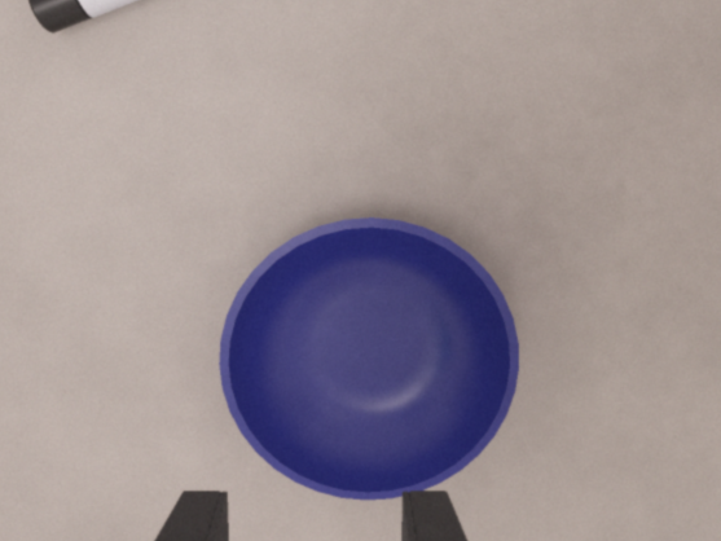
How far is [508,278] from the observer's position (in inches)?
10.75

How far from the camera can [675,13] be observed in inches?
9.91

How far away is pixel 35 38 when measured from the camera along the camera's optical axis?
0.252m

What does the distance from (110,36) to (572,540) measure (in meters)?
0.243

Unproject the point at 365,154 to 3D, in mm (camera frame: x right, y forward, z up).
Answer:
(2, 262, 39)

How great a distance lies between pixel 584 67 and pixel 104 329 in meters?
0.185

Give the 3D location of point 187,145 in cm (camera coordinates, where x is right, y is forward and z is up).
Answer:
(-5.8, 26.1, 4.1)

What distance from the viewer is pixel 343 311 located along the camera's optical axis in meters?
0.271

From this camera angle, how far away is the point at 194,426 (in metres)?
0.286

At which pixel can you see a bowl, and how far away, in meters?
(369, 359), 0.276 meters

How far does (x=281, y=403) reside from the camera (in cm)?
27.1

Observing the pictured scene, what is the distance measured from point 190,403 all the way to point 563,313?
136mm

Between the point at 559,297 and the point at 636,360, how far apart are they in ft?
0.121

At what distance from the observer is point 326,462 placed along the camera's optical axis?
0.269 metres

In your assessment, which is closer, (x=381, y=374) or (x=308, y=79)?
(x=308, y=79)

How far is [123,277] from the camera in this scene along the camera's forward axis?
27.2 centimetres
